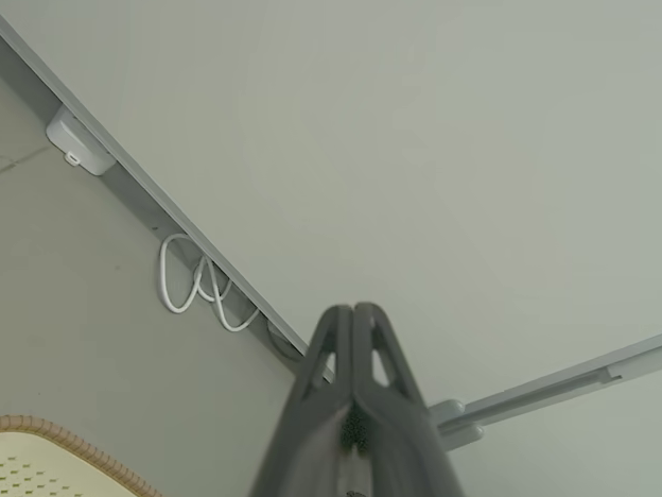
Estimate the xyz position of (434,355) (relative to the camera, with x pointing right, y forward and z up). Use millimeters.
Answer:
(179, 870, -184)

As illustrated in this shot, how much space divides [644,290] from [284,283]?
554 mm

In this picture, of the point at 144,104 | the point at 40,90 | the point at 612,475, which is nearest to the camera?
the point at 144,104

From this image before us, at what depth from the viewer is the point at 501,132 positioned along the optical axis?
2.153 ft

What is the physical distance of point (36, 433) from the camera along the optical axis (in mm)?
387

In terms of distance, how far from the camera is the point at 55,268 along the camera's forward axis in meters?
0.66

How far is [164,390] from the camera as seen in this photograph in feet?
2.32

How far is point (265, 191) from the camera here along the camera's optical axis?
0.75m

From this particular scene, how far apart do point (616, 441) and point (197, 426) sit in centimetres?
75.6

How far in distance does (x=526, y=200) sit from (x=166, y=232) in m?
0.56

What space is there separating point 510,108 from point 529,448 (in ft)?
2.20

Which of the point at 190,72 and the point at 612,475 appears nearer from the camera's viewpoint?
the point at 190,72

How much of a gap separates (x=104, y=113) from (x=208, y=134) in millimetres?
143

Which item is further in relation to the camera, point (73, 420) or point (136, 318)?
point (136, 318)

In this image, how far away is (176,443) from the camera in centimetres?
67.9

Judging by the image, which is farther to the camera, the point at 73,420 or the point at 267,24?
the point at 267,24

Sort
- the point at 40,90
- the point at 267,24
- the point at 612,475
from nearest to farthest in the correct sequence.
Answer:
the point at 267,24 < the point at 40,90 < the point at 612,475

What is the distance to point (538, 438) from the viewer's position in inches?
37.13

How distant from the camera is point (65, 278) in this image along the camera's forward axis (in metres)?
0.66

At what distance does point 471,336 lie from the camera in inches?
32.90

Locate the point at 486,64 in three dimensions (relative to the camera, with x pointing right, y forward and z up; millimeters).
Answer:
(187, 618, 220)

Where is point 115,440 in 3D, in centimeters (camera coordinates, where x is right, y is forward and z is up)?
(-25.3, 60.9, -22.6)

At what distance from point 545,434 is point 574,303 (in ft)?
1.03
